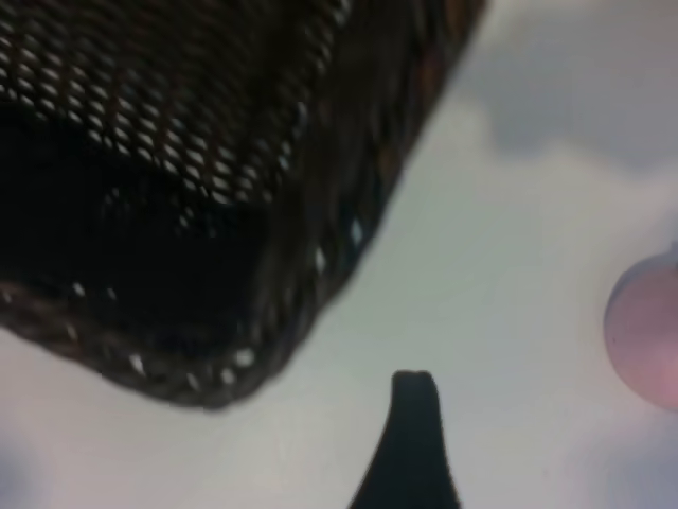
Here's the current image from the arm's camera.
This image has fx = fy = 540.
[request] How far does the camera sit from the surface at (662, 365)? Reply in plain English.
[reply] The surface at (662, 365) appears at a camera distance of 196 millimetres.
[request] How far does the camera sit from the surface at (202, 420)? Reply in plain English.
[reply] The surface at (202, 420) appears at a camera distance of 233 millimetres.
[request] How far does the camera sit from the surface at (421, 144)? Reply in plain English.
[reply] The surface at (421, 144) appears at a camera distance of 230 millimetres.
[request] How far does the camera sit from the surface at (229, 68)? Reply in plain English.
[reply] The surface at (229, 68) appears at a camera distance of 230 millimetres.
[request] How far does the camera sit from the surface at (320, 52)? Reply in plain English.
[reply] The surface at (320, 52) appears at a camera distance of 230 millimetres.
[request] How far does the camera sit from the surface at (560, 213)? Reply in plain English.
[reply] The surface at (560, 213) appears at a camera distance of 225 millimetres.
